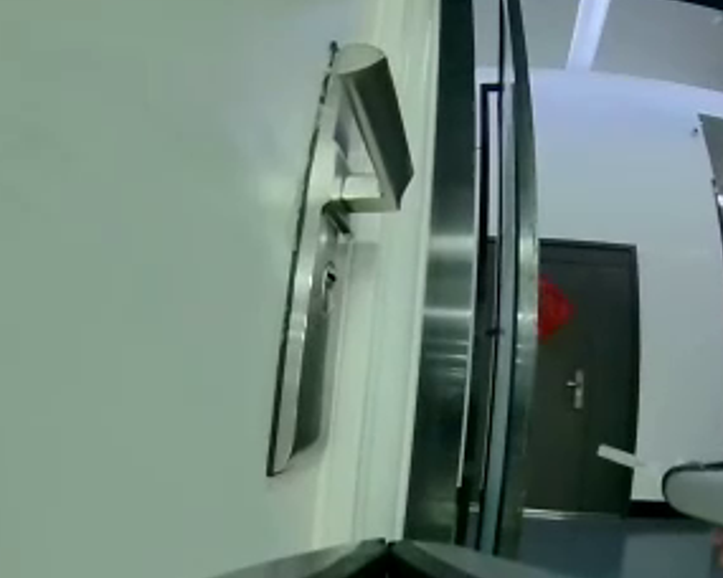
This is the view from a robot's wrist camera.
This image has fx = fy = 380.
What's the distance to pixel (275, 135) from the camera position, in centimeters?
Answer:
From where the picture was taken, pixel (275, 135) is about 22.3 cm away.
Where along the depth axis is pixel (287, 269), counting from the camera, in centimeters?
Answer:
In camera coordinates, pixel (287, 269) has a depth of 24.2 cm.
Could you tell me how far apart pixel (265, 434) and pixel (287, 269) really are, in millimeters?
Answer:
Measured in 3D, the distance from pixel (265, 434) to pixel (287, 269) is 102 mm.
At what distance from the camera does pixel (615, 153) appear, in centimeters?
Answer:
Relative to the camera, pixel (615, 153) sits at a depth of 297.7 cm.
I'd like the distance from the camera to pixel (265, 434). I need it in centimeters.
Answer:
The depth of pixel (265, 434) is 21.2 cm.
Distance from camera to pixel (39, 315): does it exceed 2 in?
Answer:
yes
